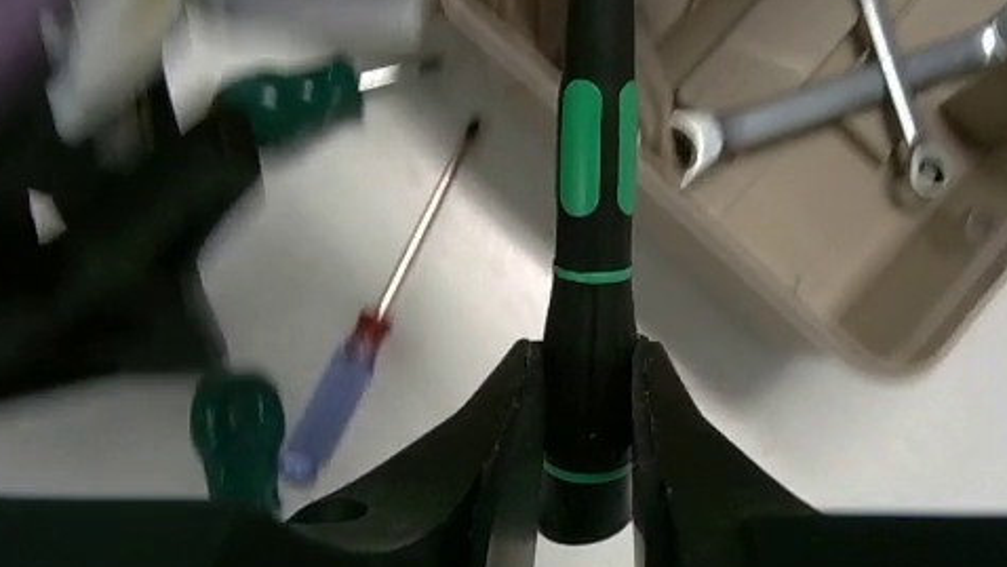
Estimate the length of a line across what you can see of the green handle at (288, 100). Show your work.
True size ≈ 2.9 cm
Opposite edges: (283, 72), (296, 142)
Size in pixels = √((296 − 283)² + (142 − 72)²) = 71 px
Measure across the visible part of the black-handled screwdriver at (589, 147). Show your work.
True size ≈ 1.3 cm
Opposite edges: (559, 147), (637, 148)
Size in pixels = √((637 − 559)² + (148 − 147)²) = 78 px
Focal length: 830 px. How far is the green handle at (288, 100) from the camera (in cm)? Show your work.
Distance = focal length × true size ÷ size in pixels = 830 × 2.9 ÷ 71 = 33.9 cm
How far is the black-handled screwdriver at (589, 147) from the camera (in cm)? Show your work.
Distance = focal length × true size ÷ size in pixels = 830 × 1.3 ÷ 78 = 13.8 cm
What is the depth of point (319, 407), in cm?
33.5
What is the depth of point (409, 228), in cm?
36.1
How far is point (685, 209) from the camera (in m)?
0.27
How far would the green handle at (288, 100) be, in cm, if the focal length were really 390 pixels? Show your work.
Distance = focal length × true size ÷ size in pixels = 390 × 2.9 ÷ 71 = 15.9 cm
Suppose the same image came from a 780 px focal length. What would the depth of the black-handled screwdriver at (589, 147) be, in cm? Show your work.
Distance = focal length × true size ÷ size in pixels = 780 × 1.3 ÷ 78 = 13.0 cm
